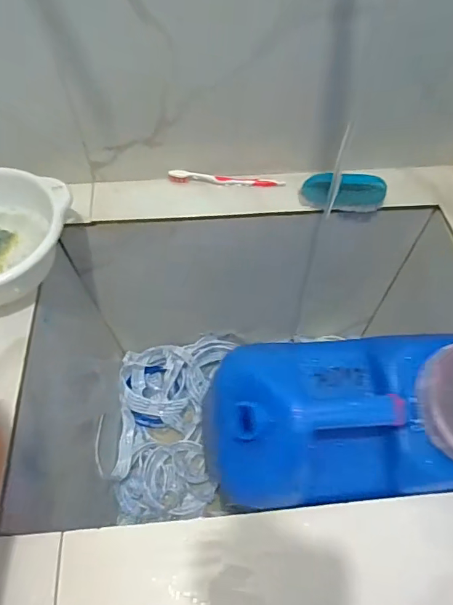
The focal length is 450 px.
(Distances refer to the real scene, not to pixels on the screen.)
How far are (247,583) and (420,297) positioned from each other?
0.533 m

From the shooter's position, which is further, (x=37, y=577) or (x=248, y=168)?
(x=248, y=168)

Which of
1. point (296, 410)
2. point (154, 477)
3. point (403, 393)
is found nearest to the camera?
point (296, 410)

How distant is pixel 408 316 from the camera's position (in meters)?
0.808

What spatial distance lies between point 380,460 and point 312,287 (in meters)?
0.480

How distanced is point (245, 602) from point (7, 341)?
394 millimetres

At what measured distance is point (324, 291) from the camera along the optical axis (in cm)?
89.2

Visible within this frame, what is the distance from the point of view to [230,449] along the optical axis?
1.448 feet

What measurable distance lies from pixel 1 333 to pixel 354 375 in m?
0.425

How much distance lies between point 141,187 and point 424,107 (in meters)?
0.441

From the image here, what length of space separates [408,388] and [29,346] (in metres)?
0.446

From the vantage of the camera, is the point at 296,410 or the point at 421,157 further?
the point at 421,157

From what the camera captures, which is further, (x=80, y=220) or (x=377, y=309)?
(x=377, y=309)

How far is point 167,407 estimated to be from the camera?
866 millimetres

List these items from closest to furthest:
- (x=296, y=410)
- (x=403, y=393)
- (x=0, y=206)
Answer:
1. (x=296, y=410)
2. (x=403, y=393)
3. (x=0, y=206)

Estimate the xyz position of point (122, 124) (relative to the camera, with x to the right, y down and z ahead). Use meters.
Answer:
(-0.145, -0.250, 0.628)

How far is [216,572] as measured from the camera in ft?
1.452

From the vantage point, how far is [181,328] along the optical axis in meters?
0.908

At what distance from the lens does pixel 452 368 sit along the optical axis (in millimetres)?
435

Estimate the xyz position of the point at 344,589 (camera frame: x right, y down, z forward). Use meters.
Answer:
(0.111, 0.269, 0.420)

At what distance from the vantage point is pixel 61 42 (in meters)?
0.555

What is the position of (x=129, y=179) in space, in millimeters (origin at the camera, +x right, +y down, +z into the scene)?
(-154, -195, 712)

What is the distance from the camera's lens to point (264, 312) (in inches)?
36.24
